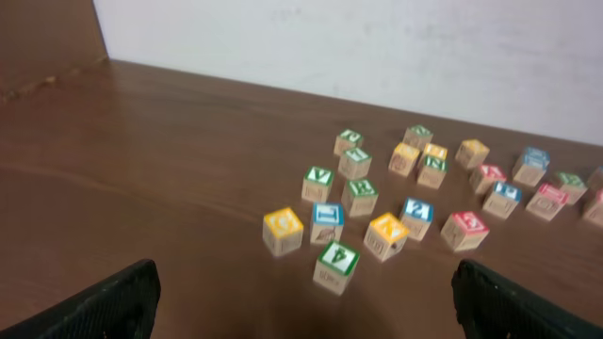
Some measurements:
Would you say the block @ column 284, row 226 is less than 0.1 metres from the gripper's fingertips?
nope
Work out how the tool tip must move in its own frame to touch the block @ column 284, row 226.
left by 0.018 metres / down by 0.105 metres / forward by 0.168 metres
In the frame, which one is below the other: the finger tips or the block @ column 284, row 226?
the finger tips
